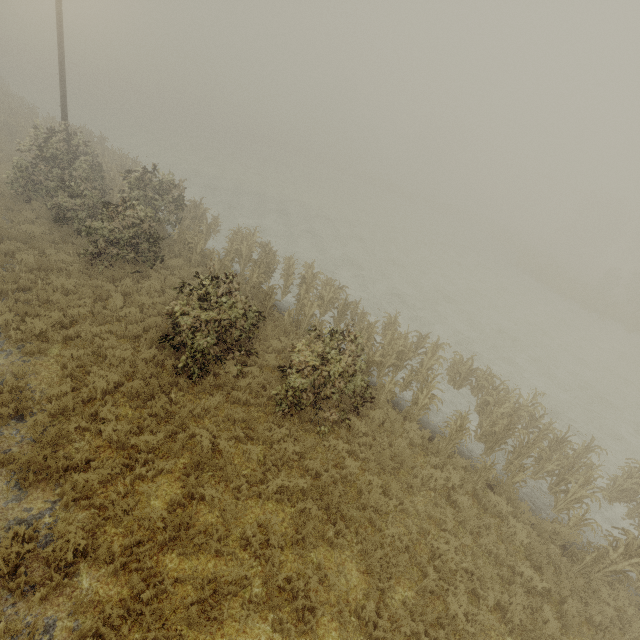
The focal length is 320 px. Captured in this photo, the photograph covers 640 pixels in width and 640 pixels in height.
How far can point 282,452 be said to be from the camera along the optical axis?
7.95m

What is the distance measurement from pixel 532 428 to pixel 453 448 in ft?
19.3

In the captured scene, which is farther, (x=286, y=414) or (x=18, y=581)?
(x=286, y=414)

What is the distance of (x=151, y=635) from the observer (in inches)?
191

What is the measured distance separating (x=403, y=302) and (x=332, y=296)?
717cm

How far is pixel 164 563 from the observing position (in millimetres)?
5820

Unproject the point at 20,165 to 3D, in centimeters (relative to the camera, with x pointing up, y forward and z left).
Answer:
(700, 1451, 1358)

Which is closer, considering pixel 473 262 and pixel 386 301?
pixel 386 301

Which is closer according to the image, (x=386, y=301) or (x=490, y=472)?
(x=490, y=472)

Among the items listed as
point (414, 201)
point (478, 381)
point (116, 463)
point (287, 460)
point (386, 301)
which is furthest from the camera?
point (414, 201)

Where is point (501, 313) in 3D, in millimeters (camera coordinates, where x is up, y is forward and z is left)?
(489, 24062, -13648)

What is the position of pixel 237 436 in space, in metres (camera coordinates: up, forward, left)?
(-3.01, 8.27, 2.13)

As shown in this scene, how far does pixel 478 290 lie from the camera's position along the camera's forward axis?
27.3m

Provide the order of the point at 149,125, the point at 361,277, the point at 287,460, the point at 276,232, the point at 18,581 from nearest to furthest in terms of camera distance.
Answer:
the point at 18,581
the point at 287,460
the point at 361,277
the point at 276,232
the point at 149,125

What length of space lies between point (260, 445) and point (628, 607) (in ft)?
31.3

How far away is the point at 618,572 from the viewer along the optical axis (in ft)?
23.8

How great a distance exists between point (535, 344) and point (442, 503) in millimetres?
17008

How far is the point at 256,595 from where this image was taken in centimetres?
575

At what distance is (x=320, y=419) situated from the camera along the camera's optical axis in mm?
9234

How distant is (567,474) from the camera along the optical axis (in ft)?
31.7

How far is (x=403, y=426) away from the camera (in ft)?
32.4
